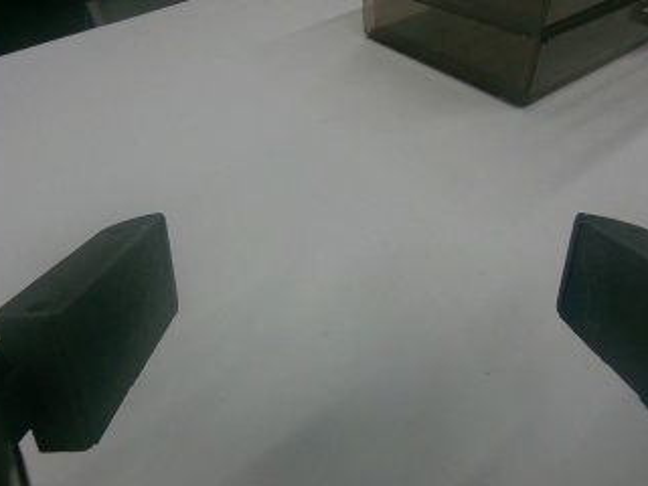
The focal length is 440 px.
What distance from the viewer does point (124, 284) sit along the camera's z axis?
0.076m

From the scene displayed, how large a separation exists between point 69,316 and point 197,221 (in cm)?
12.7

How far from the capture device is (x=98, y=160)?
226mm

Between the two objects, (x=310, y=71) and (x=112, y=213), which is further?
(x=310, y=71)

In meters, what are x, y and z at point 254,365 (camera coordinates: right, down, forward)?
(-0.021, 0.038, 0.136)

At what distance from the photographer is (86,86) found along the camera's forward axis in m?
0.289

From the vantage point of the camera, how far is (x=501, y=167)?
193mm

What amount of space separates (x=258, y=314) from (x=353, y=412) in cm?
4.7

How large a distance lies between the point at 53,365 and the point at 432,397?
0.316ft

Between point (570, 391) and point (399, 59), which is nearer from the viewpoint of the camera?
point (570, 391)

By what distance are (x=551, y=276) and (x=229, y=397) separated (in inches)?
4.46

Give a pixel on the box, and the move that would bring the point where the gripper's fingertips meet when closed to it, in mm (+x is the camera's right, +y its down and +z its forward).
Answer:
[525,39], offset (81, -102, 87)

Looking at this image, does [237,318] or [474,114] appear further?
[474,114]

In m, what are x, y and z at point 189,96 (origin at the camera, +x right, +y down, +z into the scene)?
(-0.081, -0.088, 0.266)

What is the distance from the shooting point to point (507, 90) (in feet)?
0.731

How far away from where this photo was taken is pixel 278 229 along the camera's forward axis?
0.584 ft

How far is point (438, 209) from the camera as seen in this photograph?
0.583ft

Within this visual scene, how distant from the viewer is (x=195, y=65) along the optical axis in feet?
0.973
